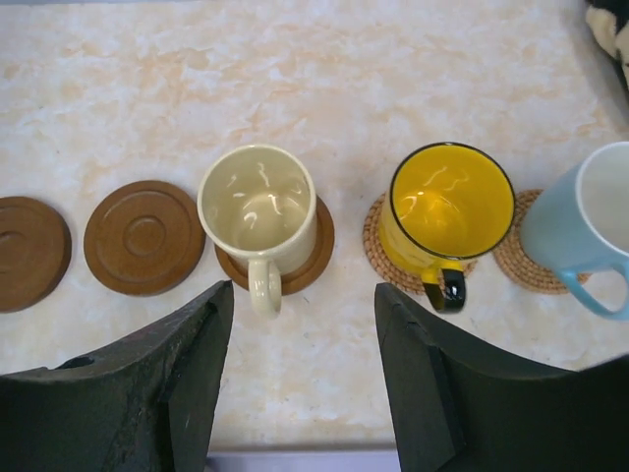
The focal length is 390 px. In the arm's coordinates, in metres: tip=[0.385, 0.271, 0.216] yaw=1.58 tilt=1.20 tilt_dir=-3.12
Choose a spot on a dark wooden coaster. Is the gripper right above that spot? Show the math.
Dark wooden coaster: pixel (144, 236)
Where the gripper would land: (316, 335)
Error right in the image ≈ -0.158 m
Error up in the image ≈ 0.086 m
Image right, in the arm's axes = (cos(yaw), sin(yaw)) = (cos(1.58), sin(1.58)) = (-0.009, 1.000)
Image up, in the arm's axes = (-sin(yaw), cos(yaw)) = (-1.000, -0.009)
Move = error right * image right + error up * image up = -0.158 * (-0.009, 1.000) + 0.086 * (-1.000, -0.009) = (-0.085, -0.159) m
New position = tip + move = (0.385, 0.271) + (-0.085, -0.159) = (0.300, 0.112) m
Distance to move = sqrt((-0.085)^2 + (-0.159)^2) = 0.180 m
Lined up (within 0.02 m)? 0.180 >= 0.02, so no
